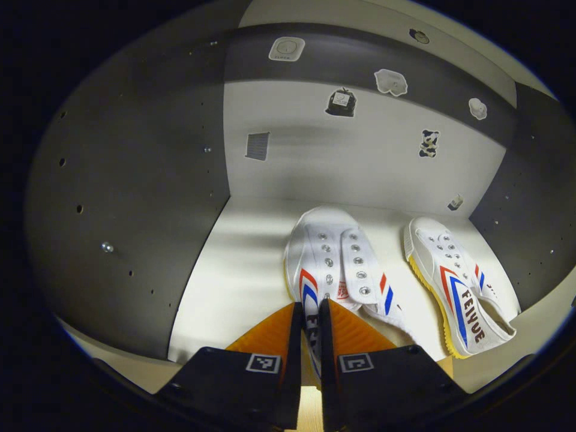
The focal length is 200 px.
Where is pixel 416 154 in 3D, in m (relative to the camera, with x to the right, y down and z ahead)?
(0.188, -0.107, 0.225)

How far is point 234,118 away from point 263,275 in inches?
8.96

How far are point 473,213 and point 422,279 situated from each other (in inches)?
11.20

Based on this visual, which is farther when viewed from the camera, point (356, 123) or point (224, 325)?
point (356, 123)

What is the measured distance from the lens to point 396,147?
8.87 inches

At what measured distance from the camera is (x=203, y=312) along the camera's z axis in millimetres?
158

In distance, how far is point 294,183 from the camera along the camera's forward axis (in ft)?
0.942

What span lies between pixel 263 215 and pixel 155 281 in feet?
0.613

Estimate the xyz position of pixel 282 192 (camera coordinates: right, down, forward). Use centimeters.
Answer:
(-0.8, -4.2, 30.1)

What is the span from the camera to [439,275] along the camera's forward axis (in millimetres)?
146

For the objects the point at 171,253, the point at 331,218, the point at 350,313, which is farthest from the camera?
the point at 331,218

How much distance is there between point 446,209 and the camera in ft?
0.931

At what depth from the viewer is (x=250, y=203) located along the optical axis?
0.308 meters

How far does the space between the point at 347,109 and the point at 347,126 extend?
0.090 feet

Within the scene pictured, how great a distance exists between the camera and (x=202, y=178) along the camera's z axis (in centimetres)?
21.1

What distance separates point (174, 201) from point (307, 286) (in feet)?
0.489

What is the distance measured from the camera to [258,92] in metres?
0.194

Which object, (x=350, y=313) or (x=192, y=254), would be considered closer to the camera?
(x=350, y=313)

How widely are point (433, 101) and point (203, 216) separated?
14.10 inches

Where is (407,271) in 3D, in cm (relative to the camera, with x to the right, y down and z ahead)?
(14.8, 7.9, 19.6)

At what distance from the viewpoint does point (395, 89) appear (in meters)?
0.165

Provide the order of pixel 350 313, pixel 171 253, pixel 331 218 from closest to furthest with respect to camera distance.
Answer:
1. pixel 350 313
2. pixel 171 253
3. pixel 331 218
